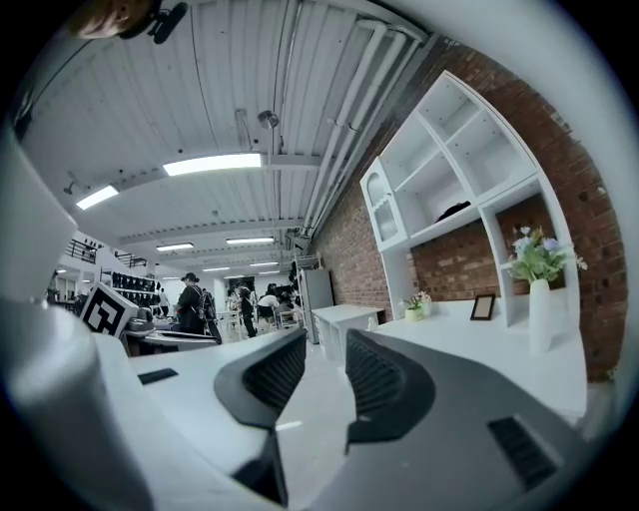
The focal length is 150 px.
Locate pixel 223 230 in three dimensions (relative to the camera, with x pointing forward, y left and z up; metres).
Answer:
(3.210, 2.418, 0.640)

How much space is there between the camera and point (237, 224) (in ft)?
10.88

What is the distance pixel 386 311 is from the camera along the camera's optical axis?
4.844ft

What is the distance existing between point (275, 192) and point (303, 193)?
1.726ft

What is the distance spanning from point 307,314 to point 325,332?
3.056 feet

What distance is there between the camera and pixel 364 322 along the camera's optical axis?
1.44m

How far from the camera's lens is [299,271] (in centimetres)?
331.8

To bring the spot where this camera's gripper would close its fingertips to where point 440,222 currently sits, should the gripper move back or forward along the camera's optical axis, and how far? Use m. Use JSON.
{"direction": "forward", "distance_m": 0.482}

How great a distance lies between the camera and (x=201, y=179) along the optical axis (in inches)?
72.65

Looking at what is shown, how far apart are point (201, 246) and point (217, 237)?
84.4 centimetres

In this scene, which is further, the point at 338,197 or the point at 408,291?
the point at 338,197

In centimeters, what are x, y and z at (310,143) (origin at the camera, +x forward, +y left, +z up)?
(171.1, 18.1, 149.8)

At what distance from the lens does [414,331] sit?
2.183 ft

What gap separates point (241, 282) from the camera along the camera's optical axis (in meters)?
3.95

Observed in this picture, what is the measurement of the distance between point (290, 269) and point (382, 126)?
3.88 metres

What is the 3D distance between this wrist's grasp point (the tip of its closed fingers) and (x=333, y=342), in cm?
177.3

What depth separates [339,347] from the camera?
1.57m

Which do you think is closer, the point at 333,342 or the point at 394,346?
the point at 394,346

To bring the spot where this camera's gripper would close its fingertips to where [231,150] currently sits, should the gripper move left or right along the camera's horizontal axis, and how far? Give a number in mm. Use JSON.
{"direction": "left", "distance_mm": 1186}

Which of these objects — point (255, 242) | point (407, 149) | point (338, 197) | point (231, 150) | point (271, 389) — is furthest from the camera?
point (255, 242)

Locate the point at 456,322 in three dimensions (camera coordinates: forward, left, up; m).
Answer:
(0.582, -0.677, -0.338)

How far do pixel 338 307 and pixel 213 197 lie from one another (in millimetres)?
2976

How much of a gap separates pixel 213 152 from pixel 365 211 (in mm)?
2117

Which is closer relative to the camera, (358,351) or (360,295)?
(358,351)

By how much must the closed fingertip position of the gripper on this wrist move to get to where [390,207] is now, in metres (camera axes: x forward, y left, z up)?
(0.785, -0.436, 0.370)

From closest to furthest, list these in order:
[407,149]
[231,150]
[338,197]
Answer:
[407,149] → [231,150] → [338,197]

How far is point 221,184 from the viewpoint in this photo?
2.07m
